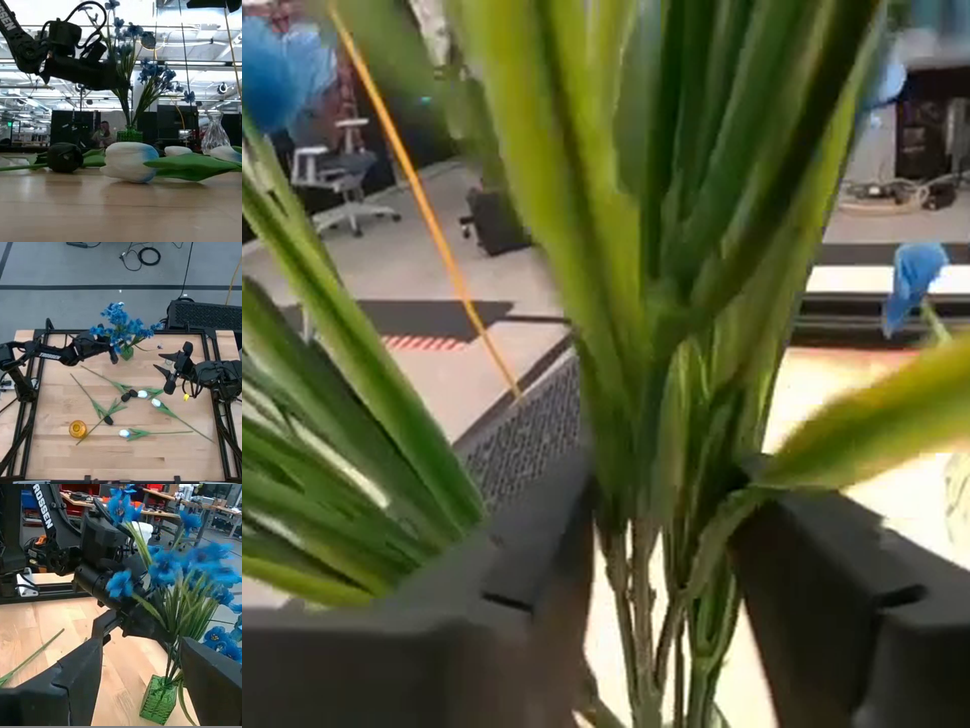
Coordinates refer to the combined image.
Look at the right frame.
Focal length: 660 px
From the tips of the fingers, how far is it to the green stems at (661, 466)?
It measures 0.7 in.
